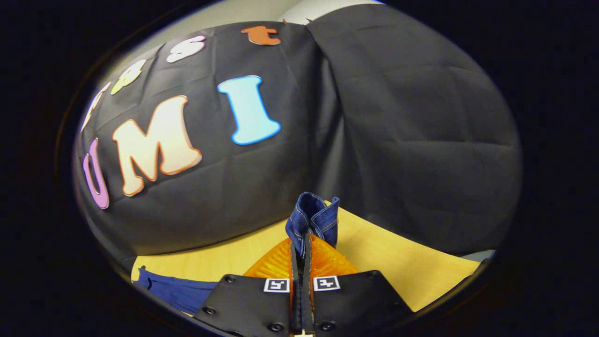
The z-distance from the camera to the spot at pixel (348, 252) is 0.33 m.
The depth of the black cloth wall located at (398, 140) is 0.55 m.
The depth of the spot at pixel (269, 139) is 0.49 m.
The depth of the spot at pixel (376, 83) is 0.50 m.
In this image, the depth of the table located at (398, 262) is roughly 0.23 m.
The spot at pixel (187, 117) sits 0.34 m from the camera.
